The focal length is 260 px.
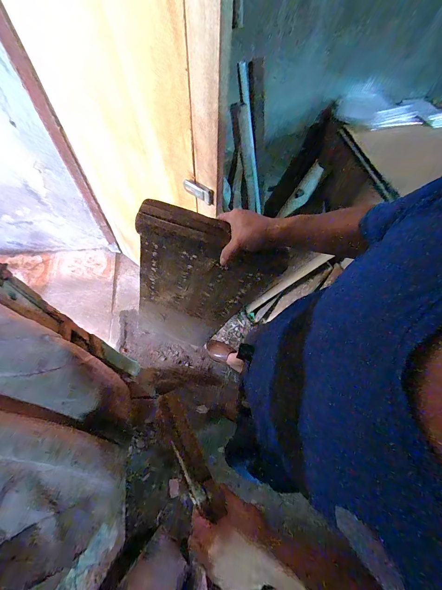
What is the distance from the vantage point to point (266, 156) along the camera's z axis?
149.9 centimetres

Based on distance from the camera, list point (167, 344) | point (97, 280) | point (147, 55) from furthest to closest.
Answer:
1. point (97, 280)
2. point (167, 344)
3. point (147, 55)

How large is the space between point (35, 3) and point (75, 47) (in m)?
0.134

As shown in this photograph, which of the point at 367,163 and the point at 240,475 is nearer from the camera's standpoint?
the point at 240,475

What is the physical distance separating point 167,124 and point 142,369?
3.923ft

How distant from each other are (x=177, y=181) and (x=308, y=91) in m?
0.800

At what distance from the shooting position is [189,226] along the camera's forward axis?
494 mm

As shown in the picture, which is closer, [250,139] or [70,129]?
[70,129]

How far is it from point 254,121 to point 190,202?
30.34 inches

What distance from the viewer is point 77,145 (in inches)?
43.94

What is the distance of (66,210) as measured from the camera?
153.6 centimetres

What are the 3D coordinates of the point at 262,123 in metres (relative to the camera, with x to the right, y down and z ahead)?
(0.206, -0.850, 1.310)

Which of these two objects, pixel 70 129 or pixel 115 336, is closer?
pixel 70 129

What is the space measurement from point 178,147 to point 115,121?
0.919 feet

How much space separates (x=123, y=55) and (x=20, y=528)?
96.1cm

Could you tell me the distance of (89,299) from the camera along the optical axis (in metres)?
1.708

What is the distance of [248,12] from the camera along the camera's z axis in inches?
31.56

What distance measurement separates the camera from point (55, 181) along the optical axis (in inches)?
53.38

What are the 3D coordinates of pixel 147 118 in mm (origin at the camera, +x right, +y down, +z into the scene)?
(-196, -470, 701)

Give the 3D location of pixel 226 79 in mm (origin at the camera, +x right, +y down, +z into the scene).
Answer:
(23, -865, 1060)

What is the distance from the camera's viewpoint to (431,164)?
119.0 centimetres

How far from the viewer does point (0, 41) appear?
848 millimetres

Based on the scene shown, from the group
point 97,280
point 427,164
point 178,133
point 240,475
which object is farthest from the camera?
point 97,280
